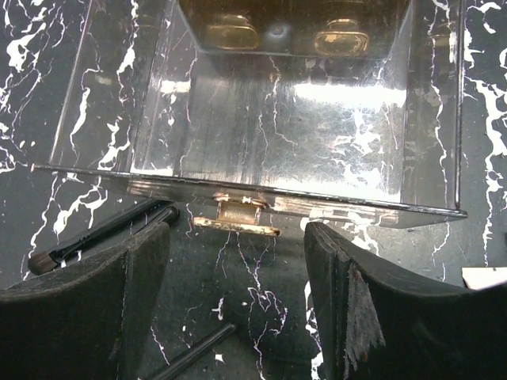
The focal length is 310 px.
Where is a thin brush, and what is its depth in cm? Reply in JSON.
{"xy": [44, 261], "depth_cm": 25.6}
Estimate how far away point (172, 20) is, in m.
0.300
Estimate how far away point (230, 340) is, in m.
0.231
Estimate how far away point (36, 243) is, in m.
0.270
